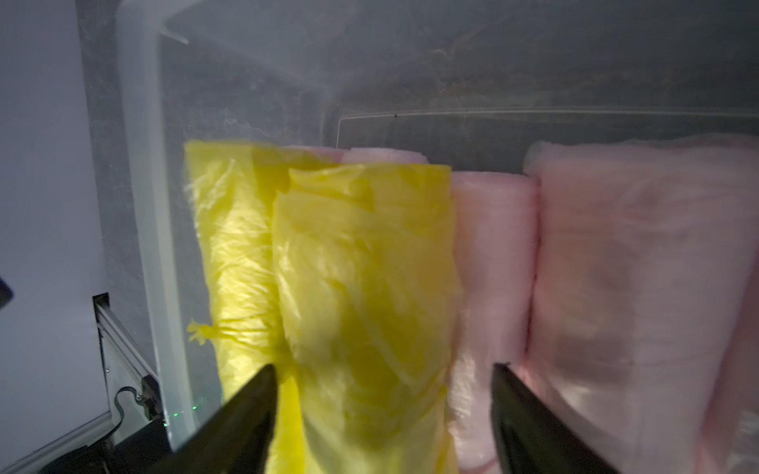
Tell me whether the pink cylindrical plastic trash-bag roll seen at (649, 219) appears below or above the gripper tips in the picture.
The pink cylindrical plastic trash-bag roll seen at (649, 219) appears above the gripper tips in the picture.
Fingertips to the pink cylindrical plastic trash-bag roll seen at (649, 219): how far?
0.089 meters in a straight line.
